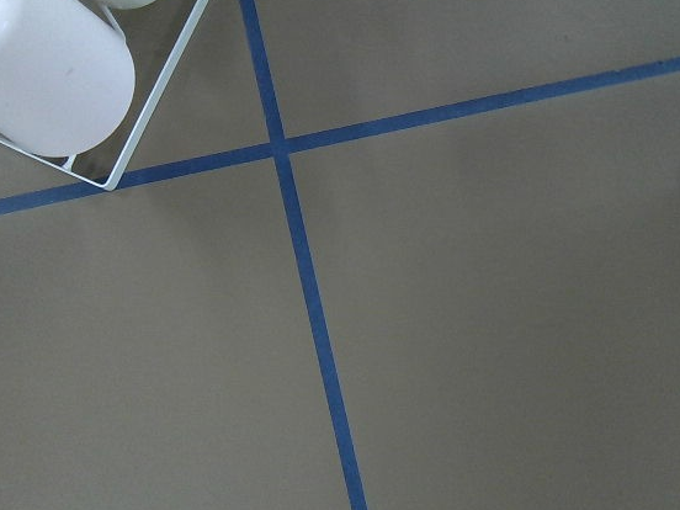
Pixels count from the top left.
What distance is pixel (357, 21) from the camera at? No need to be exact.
~0.38 m
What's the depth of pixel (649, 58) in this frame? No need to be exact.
~0.39 m
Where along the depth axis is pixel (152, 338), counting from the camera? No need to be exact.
~0.36 m
